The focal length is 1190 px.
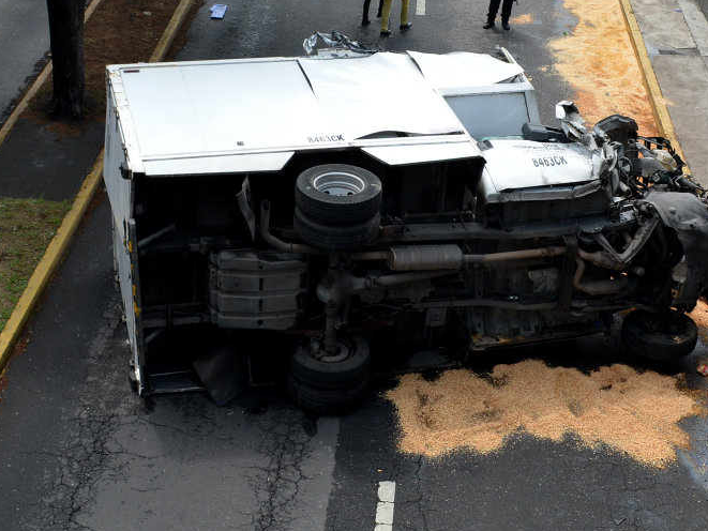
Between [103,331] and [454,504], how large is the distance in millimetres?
4004

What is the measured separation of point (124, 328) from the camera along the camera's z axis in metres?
11.6

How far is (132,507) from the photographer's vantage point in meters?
9.62

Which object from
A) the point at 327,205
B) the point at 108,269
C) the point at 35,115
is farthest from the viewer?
the point at 35,115

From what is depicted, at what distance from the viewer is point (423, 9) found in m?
19.0

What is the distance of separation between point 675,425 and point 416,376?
7.91 ft

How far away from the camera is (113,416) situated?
34.7 ft

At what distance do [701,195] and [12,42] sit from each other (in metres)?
10.6

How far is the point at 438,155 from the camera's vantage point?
990 cm

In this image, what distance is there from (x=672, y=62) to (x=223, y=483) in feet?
35.2

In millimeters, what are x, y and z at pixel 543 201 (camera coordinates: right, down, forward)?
(1664, -559, 10287)

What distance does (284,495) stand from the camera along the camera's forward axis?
9.76 m

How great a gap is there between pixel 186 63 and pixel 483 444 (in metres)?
4.40

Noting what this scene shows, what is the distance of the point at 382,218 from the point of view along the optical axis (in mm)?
10214

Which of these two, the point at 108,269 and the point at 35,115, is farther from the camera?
the point at 35,115

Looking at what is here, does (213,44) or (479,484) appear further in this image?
(213,44)

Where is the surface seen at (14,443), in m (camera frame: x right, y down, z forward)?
(-2.84, 1.49, 10.29)

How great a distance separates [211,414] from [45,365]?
68.1 inches

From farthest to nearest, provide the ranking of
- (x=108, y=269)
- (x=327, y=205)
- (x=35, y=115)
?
(x=35, y=115) → (x=108, y=269) → (x=327, y=205)

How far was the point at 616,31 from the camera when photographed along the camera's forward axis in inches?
722

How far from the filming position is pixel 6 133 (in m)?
15.0

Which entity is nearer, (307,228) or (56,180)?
(307,228)

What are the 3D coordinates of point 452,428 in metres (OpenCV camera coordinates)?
(0.87, 1.43, 10.45)
